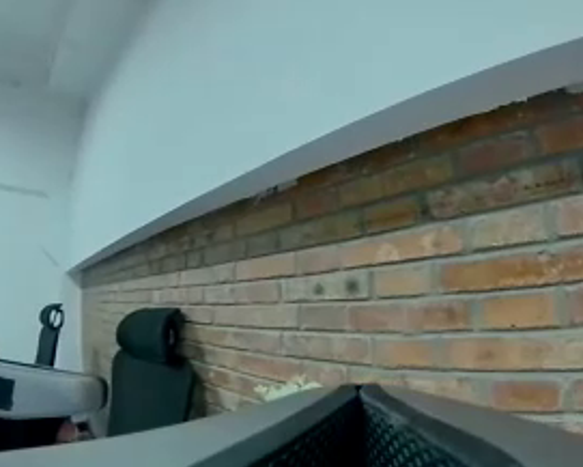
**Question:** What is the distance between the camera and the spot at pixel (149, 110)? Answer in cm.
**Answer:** 119.4

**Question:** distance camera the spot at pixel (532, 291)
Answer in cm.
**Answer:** 34.8

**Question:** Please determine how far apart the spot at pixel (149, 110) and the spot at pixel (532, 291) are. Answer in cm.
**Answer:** 132.7

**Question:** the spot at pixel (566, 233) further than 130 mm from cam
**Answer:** yes

